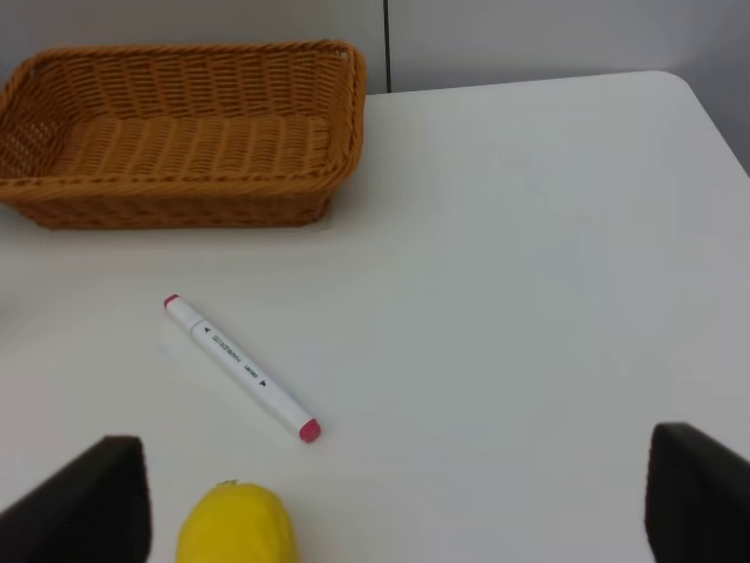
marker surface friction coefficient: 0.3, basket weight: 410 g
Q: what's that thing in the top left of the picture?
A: it's a brown woven basket.
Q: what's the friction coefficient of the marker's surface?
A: the marker's surface friction coefficient is 0.3.
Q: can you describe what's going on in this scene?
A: a white table has a few things on it, with a woven basket at the back left, a marker lying in front of it and a rounded yellow object near the bottom edge. the right side of the table is mostly clear. two dark, blurry gripper fingers poke in at the lower corners.
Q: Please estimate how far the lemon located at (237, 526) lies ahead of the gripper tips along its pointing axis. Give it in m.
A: 0.169
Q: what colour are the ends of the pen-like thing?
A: pinkish red
